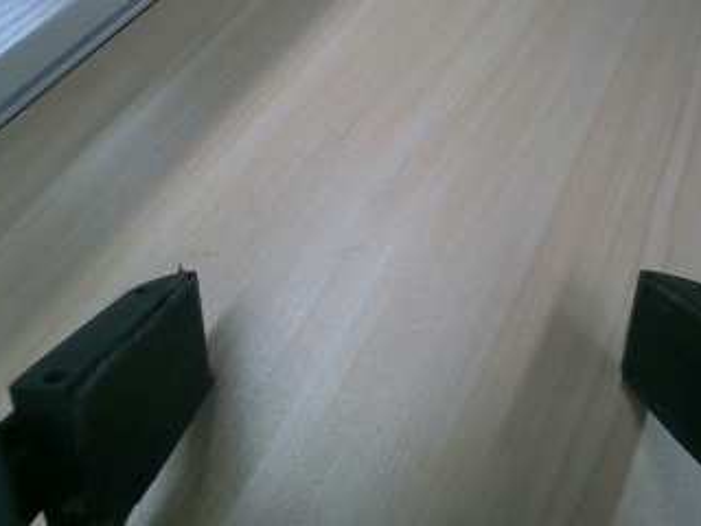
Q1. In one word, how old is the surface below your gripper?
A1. Unknown

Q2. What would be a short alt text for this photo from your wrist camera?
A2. Open black gripper over a bare wood-grain surface

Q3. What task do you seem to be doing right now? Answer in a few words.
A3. No clear task; gripper open, holding nothing

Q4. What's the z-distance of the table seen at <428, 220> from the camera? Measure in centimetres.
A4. 15.4

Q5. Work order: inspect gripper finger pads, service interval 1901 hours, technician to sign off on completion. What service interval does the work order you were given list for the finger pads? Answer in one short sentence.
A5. The listed service interval is 1901 hours.

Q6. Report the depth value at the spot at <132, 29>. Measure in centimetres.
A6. 21.4

